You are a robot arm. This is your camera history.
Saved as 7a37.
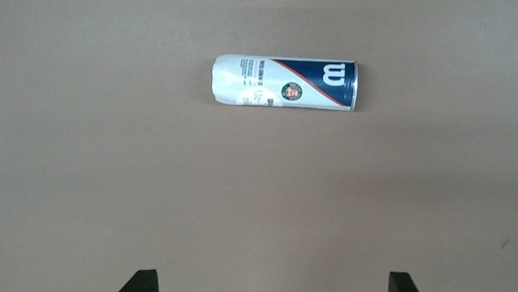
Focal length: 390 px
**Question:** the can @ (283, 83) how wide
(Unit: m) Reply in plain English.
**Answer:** Around 0.069 m, I'd say.

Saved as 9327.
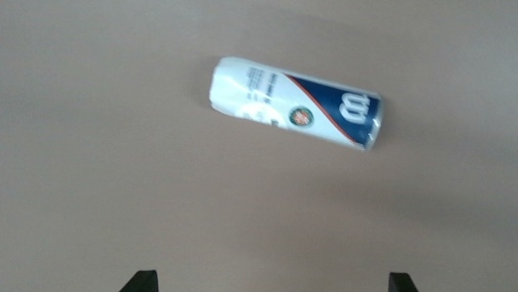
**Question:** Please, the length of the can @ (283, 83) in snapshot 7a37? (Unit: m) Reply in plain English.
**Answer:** It measures roughly 0.212 m.

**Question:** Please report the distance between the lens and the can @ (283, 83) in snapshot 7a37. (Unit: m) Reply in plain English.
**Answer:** Maybe 0.562 m.

